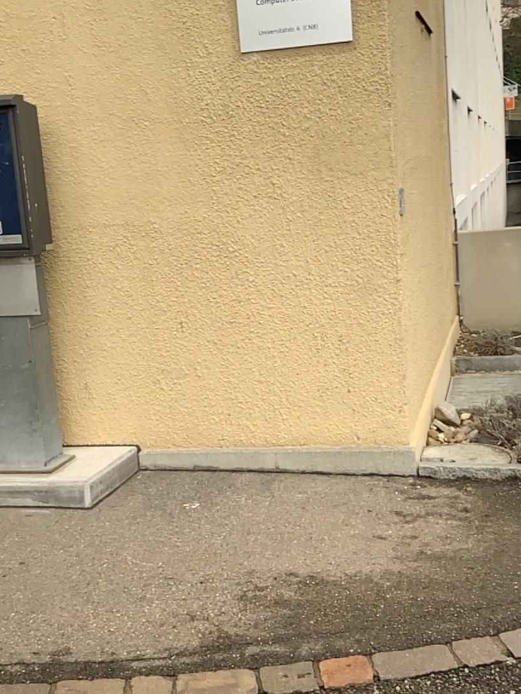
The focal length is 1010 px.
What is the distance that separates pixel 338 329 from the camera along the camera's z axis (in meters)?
4.60

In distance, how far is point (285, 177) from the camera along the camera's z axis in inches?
178

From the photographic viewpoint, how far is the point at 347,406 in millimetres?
4670

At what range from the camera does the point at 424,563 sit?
3721mm

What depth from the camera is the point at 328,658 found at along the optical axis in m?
3.08

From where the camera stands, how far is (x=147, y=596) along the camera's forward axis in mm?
3553

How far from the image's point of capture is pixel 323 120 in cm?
444

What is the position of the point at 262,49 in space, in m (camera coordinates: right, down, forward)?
(0.01, -1.31, 4.42)

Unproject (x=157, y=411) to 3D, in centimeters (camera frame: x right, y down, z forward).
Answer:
(-49, 30, 486)

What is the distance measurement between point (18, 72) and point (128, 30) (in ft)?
1.88

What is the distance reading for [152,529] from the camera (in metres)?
4.19

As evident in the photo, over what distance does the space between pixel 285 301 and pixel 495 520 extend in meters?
1.35

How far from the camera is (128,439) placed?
4.92 metres

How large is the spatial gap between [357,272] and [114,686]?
2195 millimetres

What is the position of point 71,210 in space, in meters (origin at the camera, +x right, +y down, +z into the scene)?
(-0.89, -0.64, 4.78)
